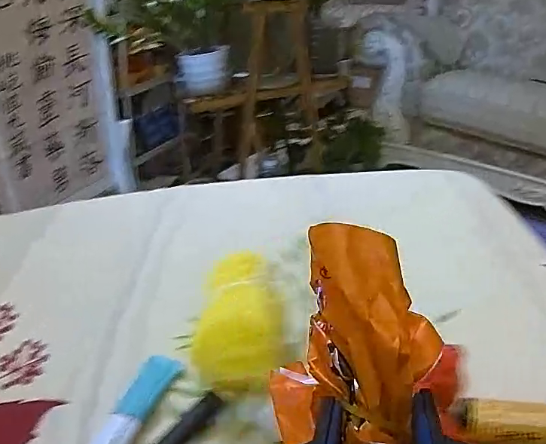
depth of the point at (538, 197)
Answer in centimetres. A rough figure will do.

Approximately 153 cm

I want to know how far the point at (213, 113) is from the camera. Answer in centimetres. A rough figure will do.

Approximately 165 cm

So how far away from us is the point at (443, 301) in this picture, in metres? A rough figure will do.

Approximately 0.29 m

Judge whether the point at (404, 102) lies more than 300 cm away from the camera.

No

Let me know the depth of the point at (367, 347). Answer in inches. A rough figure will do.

Approximately 4 in

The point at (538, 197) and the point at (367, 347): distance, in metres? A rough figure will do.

Approximately 1.72 m

